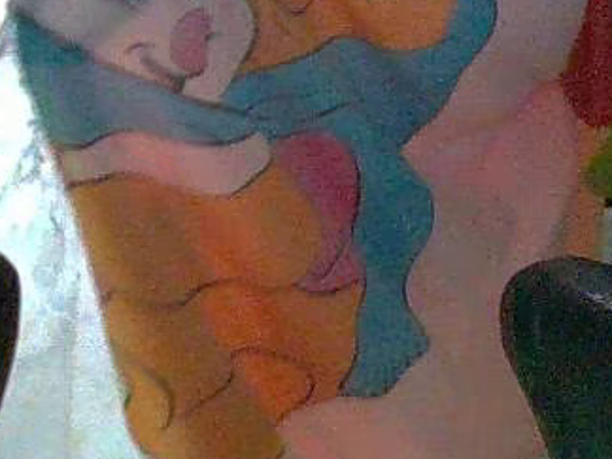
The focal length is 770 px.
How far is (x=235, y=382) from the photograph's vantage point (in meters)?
0.33

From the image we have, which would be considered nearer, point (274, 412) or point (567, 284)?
point (567, 284)

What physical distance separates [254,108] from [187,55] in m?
0.04

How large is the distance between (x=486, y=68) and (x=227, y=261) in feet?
0.55

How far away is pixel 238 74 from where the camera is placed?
292 mm

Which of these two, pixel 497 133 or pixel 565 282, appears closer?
pixel 565 282

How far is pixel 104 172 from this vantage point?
0.876 ft

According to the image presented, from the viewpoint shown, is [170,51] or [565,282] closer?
[565,282]

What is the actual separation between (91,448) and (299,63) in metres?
0.71

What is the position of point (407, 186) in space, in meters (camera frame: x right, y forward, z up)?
(0.048, 0.381, 0.021)

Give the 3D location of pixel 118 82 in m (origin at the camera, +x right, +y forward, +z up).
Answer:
(-0.064, 0.260, 0.050)

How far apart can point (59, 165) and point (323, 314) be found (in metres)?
0.15

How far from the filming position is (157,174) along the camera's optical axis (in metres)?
0.28

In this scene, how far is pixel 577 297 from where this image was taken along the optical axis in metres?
0.09

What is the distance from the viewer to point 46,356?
99.1 cm

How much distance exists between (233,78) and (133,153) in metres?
0.05

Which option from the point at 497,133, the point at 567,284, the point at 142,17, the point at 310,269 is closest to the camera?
the point at 567,284

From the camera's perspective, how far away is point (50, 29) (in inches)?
9.42

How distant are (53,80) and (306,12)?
4.31 inches

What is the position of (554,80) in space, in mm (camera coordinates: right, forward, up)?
(133, 433, 80)

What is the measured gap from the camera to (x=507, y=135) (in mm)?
431

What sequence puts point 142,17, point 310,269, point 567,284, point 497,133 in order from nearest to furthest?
point 567,284
point 142,17
point 310,269
point 497,133

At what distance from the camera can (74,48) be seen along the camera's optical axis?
0.25 meters
